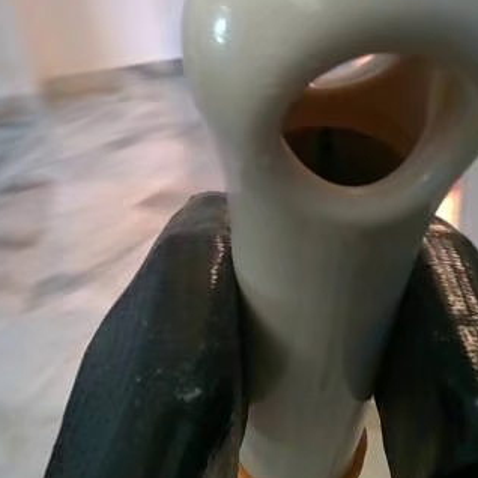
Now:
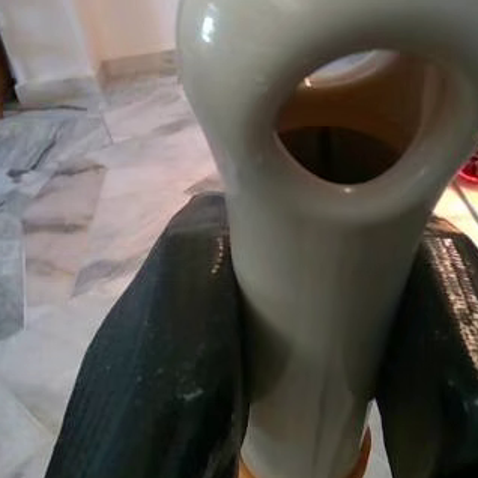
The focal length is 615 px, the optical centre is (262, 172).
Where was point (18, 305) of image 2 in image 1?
out of view
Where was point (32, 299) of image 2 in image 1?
out of view
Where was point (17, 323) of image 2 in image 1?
out of view
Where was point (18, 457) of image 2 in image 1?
out of view
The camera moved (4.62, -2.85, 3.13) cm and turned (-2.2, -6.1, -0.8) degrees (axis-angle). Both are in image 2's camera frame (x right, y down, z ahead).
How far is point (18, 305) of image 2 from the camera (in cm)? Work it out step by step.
In image 1: out of view, so can't triangulate
Estimated depth ≈ 134.7 cm
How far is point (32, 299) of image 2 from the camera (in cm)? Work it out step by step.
In image 1: out of view, so can't triangulate
Estimated depth ≈ 135.6 cm
